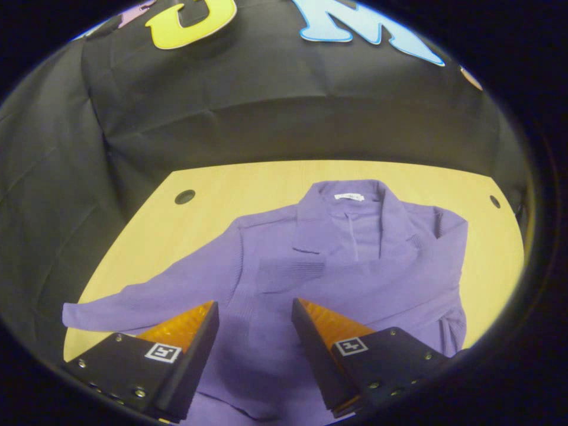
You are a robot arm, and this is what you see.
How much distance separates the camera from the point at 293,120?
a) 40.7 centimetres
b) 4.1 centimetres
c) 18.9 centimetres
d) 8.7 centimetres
a

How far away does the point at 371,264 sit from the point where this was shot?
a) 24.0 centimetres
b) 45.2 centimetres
a

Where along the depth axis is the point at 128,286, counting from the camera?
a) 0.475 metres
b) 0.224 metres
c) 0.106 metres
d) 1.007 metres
b

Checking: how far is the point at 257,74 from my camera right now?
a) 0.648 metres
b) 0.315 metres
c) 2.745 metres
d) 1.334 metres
b

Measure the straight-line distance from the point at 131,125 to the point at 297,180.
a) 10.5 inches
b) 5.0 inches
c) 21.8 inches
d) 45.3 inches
c

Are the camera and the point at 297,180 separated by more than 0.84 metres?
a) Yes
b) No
b

